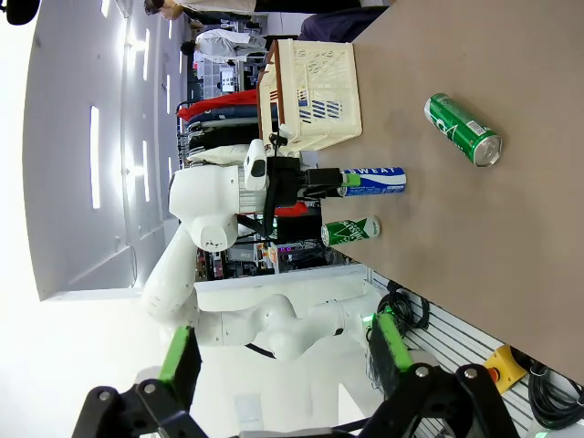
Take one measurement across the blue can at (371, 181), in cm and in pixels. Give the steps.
Physical size ≈ 5.1 cm
Edge pixels: (370, 168), (372, 195)
Size in pixels = √((372 - 370)² + (195 - 168)²) = 27 px
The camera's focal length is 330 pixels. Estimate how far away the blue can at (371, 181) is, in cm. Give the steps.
Distance from the camera = focal length × physical size / size in pixels = 330 × 5.1 / 27 = 62.3 cm
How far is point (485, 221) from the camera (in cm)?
41.8
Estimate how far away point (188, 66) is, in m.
6.251
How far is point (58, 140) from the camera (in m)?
2.173
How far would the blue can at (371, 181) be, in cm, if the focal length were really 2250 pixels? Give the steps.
Distance from the camera = focal length × physical size / size in pixels = 2250 × 5.1 / 27 = 425.0 cm
